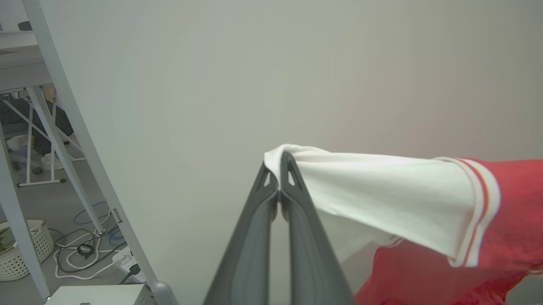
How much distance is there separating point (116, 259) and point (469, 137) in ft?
3.535

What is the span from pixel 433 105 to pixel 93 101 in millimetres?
462

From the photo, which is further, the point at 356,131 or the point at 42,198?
the point at 42,198

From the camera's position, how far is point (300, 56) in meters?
0.248

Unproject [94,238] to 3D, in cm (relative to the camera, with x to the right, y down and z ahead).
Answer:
(-79.7, 42.2, 90.6)

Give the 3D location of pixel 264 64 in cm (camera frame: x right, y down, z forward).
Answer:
(-0.8, -10.0, 25.3)

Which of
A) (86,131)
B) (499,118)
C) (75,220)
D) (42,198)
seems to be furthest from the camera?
(42,198)

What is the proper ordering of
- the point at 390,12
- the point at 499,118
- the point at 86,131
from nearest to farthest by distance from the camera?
the point at 390,12, the point at 499,118, the point at 86,131

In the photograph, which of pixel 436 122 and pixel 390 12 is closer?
pixel 390 12

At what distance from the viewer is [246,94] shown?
0.270 meters

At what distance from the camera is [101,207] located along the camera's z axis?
113.3 centimetres

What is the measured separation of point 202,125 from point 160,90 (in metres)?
0.070

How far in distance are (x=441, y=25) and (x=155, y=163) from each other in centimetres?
42.1

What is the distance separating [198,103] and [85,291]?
0.635 metres

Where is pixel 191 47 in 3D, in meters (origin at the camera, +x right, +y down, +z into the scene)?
(-0.095, -0.120, 0.249)

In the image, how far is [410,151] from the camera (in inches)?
11.43

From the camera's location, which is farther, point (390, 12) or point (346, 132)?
point (346, 132)

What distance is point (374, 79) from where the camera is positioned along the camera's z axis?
10.04 inches

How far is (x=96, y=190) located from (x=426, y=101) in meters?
1.733

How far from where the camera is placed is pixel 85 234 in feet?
3.053

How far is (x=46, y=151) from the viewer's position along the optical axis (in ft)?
5.079

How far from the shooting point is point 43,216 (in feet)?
3.577

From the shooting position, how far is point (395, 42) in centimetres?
23.7
